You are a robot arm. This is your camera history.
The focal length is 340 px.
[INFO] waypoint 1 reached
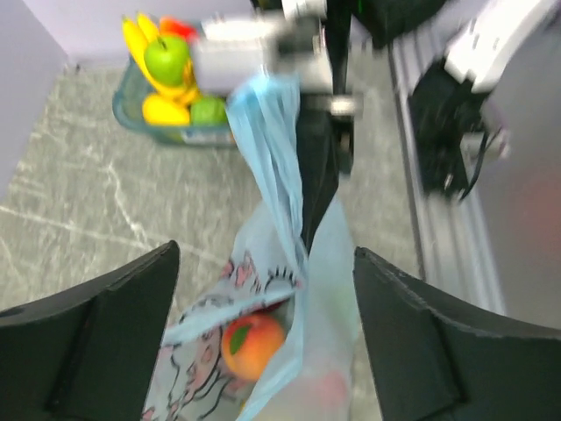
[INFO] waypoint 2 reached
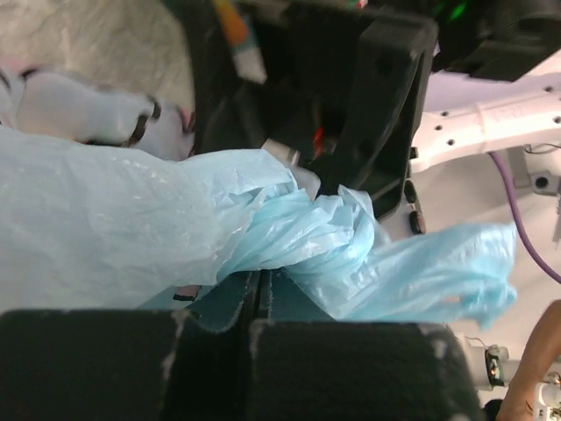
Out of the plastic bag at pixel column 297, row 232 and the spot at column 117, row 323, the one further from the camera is the plastic bag at pixel column 297, row 232.
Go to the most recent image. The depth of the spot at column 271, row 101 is 0.192m.
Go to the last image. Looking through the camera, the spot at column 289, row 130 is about 0.202m away.
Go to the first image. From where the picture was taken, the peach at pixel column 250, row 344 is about 0.403m away.
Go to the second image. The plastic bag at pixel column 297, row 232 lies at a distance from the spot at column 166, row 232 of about 0.044m.
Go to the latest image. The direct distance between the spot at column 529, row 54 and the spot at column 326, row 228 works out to 0.181m.
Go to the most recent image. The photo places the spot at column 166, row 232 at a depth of 0.115m.
